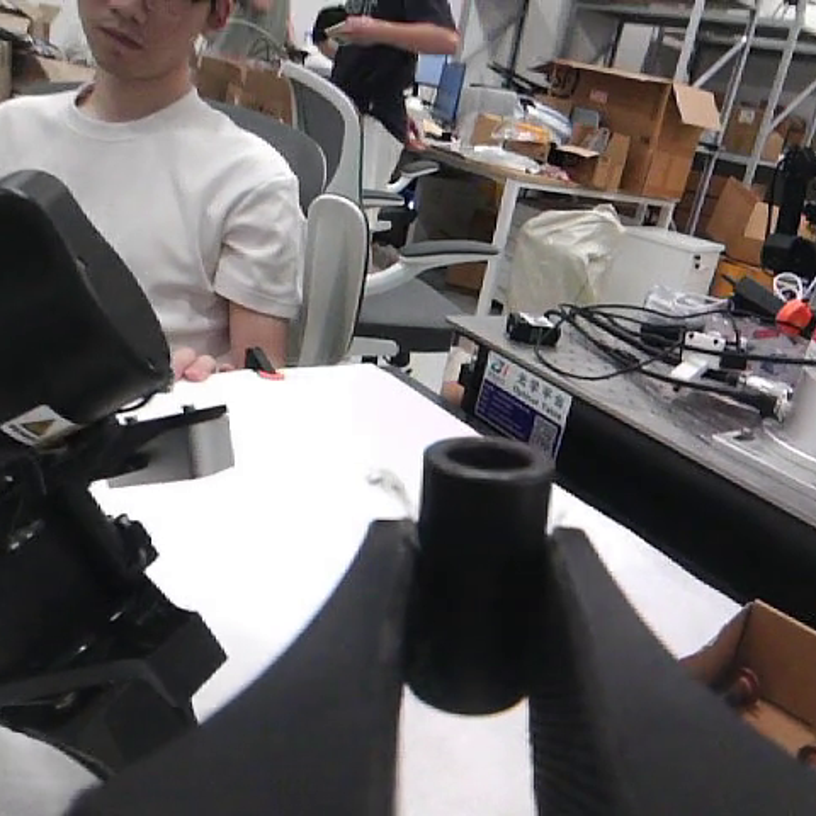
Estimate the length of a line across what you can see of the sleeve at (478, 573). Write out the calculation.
Real size: about 3.7 cm
Opposite edges: (463, 715), (494, 440)
Size in the image = sqrt((494 - 463)^2 + (715 - 440)^2) = 277 px
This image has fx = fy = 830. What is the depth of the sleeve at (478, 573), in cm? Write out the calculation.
Distance = focal length * real size / size in the image = 830 * 3.7 / 277 = 11.1 cm
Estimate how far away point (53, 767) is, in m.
0.323
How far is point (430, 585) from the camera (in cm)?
10.9
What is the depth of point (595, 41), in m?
5.665
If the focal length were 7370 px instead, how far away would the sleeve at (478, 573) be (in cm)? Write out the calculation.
Distance = focal length * real size / size in the image = 7370 * 3.7 / 277 = 98.4 cm
